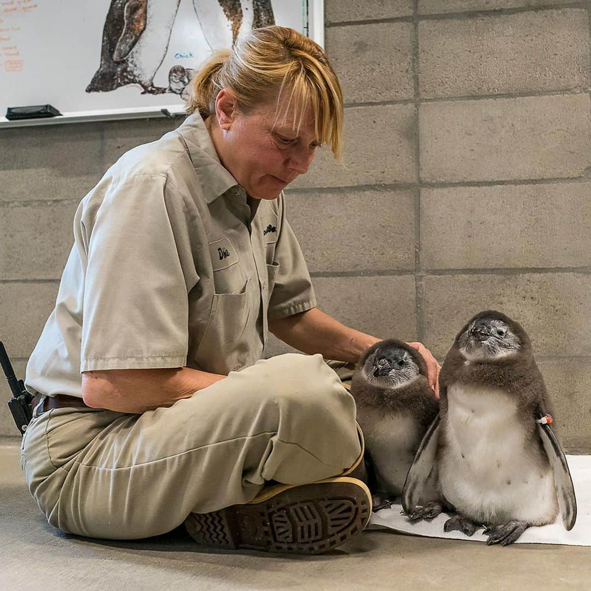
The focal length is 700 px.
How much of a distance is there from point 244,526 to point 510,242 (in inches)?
52.7

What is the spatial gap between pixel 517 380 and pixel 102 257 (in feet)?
2.91

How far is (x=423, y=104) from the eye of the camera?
2285 millimetres

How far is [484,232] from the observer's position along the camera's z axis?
2.25 m

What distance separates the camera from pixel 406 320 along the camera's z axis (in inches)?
90.3

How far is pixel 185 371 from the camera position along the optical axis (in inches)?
53.3

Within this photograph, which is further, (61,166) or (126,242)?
(61,166)

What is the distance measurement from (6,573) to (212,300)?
2.08 ft

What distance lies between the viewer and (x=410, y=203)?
229 centimetres

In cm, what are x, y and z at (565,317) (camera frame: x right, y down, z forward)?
(86, 7, 221)

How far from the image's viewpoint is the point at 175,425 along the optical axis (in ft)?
4.21

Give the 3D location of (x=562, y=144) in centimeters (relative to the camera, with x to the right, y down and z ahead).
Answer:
(85, -48, 221)

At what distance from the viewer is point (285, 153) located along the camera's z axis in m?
1.47

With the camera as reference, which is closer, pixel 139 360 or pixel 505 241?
pixel 139 360

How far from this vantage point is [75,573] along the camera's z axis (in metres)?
1.23

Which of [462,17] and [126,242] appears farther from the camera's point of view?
[462,17]

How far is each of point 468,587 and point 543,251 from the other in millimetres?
1330

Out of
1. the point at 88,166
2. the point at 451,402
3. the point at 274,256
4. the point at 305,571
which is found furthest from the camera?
the point at 88,166

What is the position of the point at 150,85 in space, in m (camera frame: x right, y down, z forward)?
(-0.50, -0.73, 2.40)

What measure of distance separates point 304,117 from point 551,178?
1.13 metres

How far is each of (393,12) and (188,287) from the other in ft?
4.53

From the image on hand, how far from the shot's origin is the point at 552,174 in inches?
87.4

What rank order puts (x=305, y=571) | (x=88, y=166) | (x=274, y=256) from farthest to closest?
1. (x=88, y=166)
2. (x=274, y=256)
3. (x=305, y=571)
